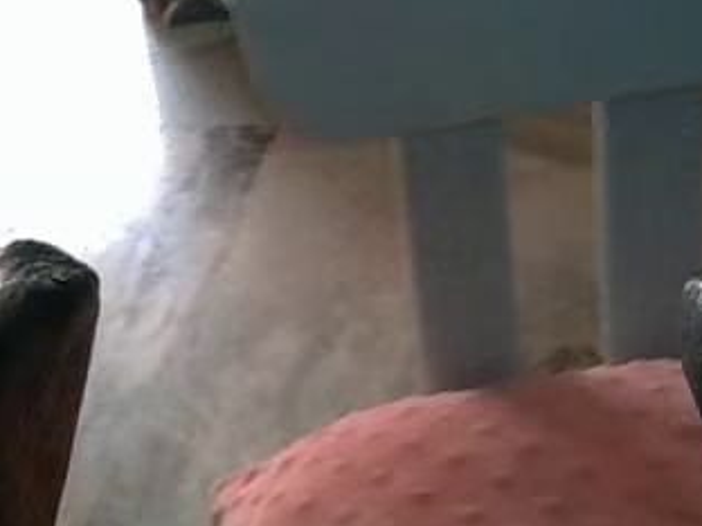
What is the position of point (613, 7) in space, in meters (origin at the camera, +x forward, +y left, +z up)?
(0.341, -0.098, 0.095)

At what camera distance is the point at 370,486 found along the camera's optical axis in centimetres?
35.9

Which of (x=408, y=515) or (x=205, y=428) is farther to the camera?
(x=205, y=428)

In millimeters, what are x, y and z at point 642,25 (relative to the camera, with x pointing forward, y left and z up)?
(345, -110, 90)

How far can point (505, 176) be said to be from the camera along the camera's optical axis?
0.38m

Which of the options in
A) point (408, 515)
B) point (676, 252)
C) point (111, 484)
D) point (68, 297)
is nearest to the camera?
point (68, 297)

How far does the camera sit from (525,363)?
0.41 meters

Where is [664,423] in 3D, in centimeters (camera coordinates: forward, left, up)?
(35.8, -12.2, -6.3)

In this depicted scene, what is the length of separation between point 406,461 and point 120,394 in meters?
0.61

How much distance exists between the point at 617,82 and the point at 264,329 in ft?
2.14

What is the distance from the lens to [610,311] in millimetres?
428

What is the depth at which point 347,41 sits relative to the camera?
1.110 ft

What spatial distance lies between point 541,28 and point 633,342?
0.16 m

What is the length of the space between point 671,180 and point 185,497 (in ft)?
1.87

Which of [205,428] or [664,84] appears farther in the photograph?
[205,428]

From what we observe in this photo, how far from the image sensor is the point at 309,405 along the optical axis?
0.88 meters

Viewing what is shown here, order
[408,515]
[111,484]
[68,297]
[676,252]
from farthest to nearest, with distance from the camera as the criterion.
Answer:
[111,484], [676,252], [408,515], [68,297]

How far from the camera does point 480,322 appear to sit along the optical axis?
0.40 metres

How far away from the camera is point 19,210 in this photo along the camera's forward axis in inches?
46.97

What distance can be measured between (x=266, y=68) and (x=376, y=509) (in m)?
0.17

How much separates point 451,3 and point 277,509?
0.21 m

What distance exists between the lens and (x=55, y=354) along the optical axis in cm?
8.7
